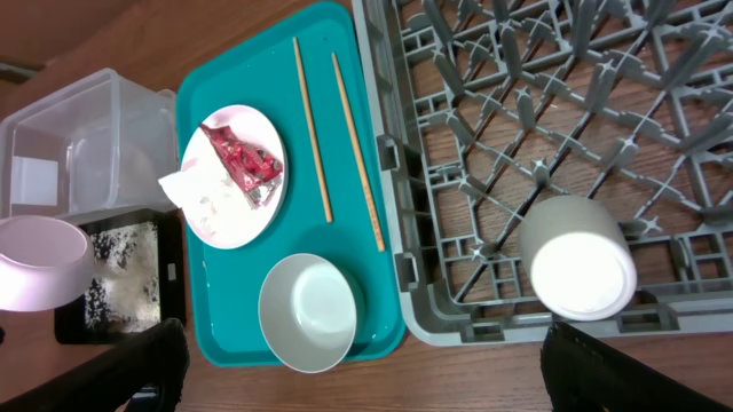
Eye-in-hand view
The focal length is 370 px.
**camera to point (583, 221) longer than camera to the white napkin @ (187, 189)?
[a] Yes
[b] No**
b

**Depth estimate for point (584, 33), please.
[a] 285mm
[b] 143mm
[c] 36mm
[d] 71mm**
a

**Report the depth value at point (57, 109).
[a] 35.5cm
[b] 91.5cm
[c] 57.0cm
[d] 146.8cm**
c

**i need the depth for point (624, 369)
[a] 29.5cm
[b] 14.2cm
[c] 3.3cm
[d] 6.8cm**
d

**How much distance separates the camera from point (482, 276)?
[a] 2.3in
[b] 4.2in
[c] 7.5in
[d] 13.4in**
d

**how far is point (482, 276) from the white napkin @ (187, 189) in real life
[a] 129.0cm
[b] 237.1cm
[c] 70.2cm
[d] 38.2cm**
d

